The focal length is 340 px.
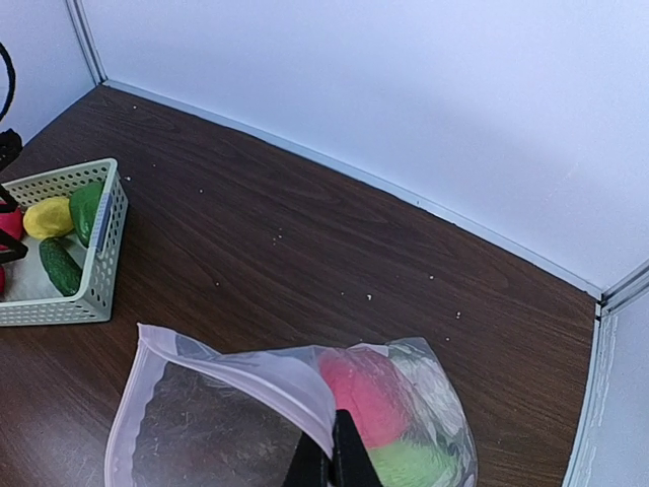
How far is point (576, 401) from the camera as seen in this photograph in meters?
0.33

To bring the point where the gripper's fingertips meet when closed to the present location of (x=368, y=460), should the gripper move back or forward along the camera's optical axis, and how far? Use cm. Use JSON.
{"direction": "back", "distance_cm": 2.6}

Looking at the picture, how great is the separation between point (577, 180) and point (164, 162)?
596 millimetres

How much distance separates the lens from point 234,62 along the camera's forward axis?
477 millimetres

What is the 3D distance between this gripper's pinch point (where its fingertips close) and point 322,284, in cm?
31.4

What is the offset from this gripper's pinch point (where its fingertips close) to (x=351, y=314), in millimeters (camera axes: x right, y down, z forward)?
(23, 28, 296)

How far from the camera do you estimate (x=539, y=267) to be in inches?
17.47

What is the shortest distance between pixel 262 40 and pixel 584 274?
60.0 centimetres

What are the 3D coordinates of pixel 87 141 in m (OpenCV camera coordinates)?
(-0.464, -0.192, 0.528)

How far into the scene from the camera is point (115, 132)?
541mm

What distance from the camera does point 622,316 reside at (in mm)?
388

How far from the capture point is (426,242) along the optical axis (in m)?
0.45

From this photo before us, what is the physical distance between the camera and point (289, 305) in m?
0.39

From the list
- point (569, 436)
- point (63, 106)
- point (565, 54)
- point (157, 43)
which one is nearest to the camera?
point (565, 54)

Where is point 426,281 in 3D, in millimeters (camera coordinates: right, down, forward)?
(121, 49, 417)

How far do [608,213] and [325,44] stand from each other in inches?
17.06

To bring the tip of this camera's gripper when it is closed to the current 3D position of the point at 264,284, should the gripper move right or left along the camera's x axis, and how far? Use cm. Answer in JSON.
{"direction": "left", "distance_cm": 7.9}

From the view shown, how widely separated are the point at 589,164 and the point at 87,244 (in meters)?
0.63

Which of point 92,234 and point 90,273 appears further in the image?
point 92,234

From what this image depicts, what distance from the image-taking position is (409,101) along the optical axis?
1.314 feet

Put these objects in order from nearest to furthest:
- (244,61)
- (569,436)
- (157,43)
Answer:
(569,436), (244,61), (157,43)

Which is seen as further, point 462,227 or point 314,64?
point 462,227

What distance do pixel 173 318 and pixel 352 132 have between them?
1.138ft

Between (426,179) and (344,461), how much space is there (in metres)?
0.46

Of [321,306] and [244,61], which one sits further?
[244,61]

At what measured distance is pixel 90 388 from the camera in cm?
30.9

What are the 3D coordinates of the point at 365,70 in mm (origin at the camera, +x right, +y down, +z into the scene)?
(45, -216, 396)
